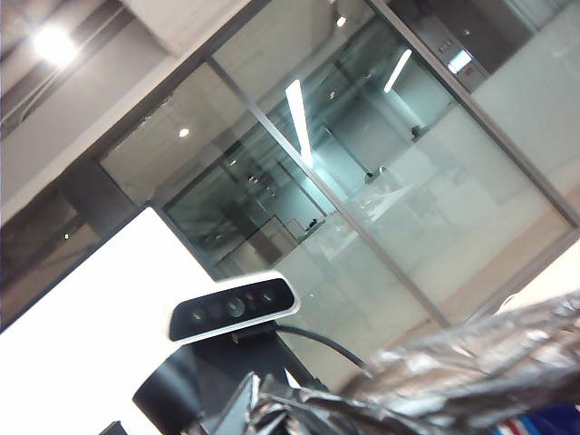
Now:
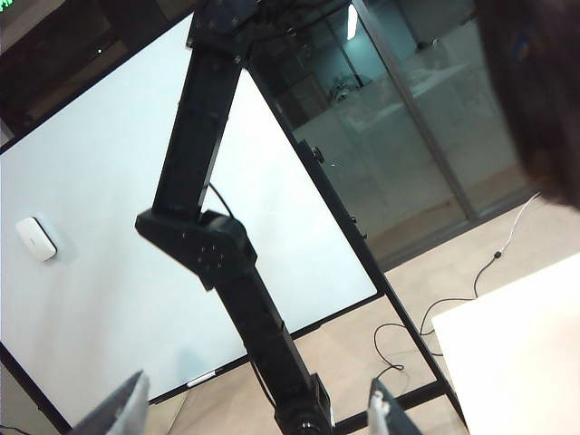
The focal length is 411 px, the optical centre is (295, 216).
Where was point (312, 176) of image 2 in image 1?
hidden
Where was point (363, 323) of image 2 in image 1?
out of view
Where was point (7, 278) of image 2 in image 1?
out of view
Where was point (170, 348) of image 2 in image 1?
out of view
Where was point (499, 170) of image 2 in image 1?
[470, 274]
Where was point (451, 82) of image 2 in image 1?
[403, 203]
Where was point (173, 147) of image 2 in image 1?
moved
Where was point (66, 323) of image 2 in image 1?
out of view
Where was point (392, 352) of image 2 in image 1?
out of view
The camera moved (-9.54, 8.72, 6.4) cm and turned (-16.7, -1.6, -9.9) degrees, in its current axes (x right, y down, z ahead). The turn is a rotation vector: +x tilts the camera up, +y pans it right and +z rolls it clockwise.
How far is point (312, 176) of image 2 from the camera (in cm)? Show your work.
Same point in image 1: hidden, so can't triangulate
Depth ≈ 107.1 cm
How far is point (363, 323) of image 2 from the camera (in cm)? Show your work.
Same point in image 1: out of view, so can't triangulate
Depth ≈ 240.5 cm
